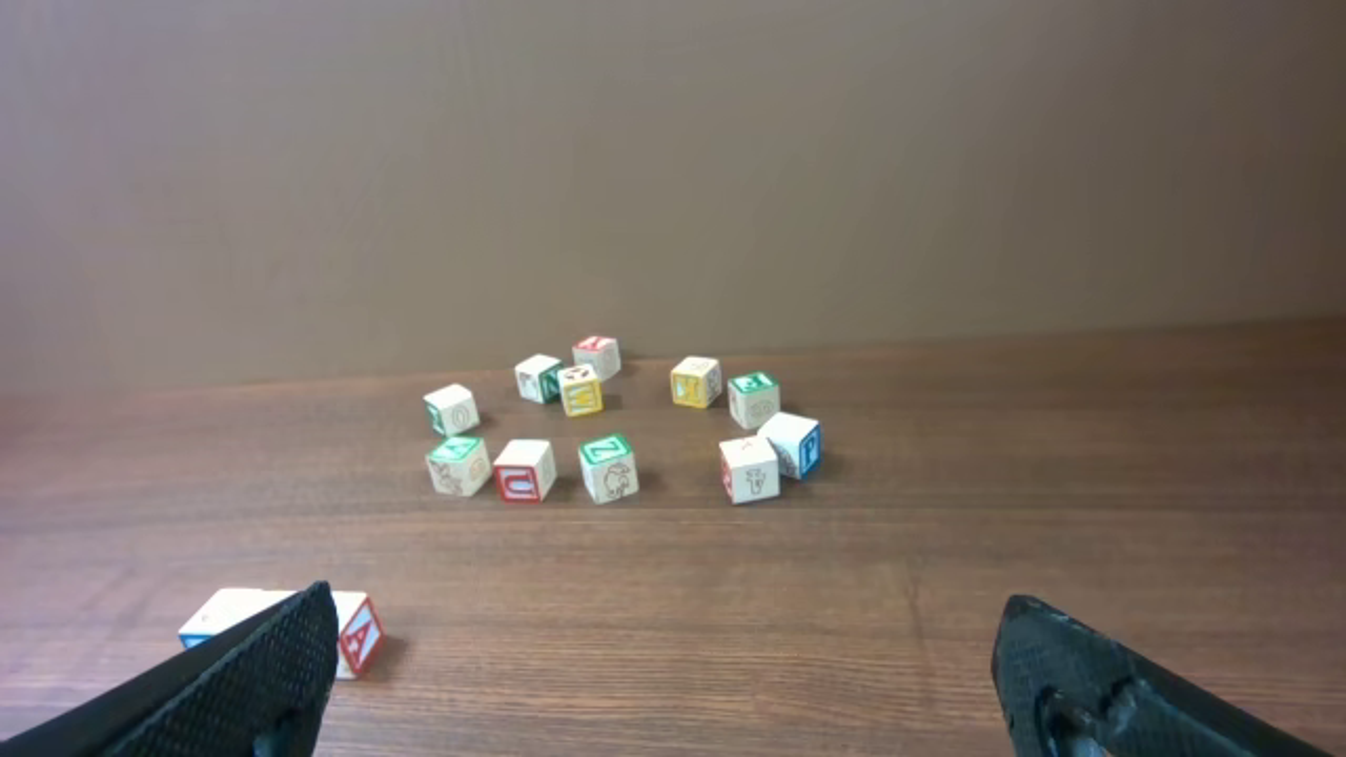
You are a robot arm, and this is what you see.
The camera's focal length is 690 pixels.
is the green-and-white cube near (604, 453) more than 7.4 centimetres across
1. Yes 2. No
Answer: 2
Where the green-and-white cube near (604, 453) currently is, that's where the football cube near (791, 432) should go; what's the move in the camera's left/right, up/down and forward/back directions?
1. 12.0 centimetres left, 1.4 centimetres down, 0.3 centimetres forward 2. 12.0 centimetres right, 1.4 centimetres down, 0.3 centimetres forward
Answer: 1
